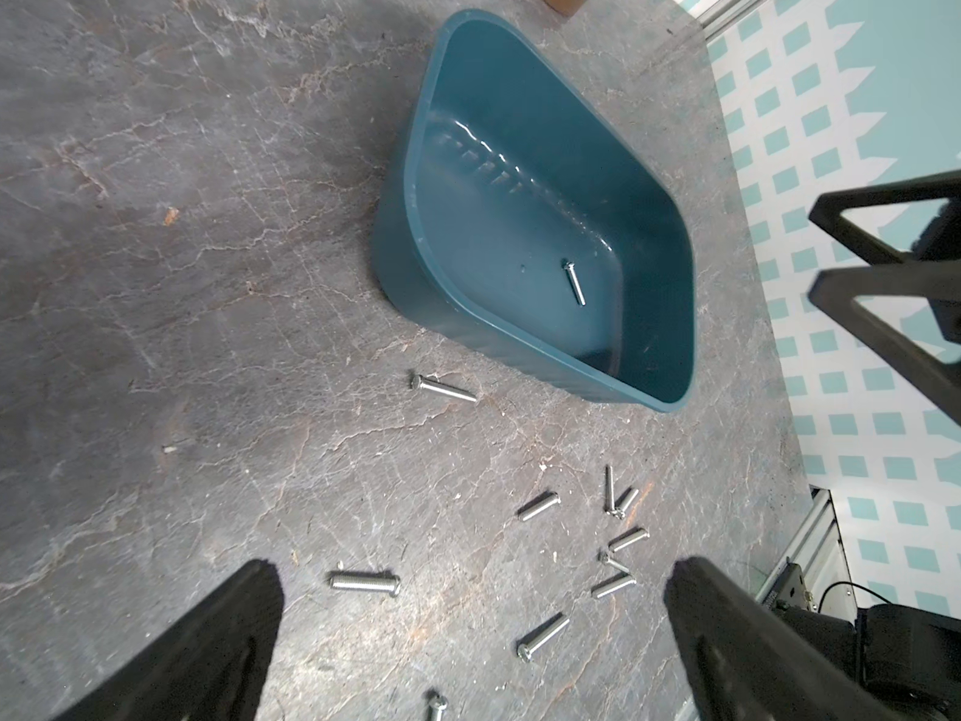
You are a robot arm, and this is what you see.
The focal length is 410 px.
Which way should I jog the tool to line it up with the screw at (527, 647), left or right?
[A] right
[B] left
A

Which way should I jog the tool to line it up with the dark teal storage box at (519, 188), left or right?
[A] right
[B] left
A

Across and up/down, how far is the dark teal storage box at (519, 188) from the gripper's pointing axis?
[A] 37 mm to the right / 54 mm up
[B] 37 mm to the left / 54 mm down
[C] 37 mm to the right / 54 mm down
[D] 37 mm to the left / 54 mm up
A

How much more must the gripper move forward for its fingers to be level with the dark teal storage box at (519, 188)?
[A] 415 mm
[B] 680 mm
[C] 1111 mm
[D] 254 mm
D

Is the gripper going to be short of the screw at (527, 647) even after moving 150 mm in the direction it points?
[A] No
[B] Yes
A

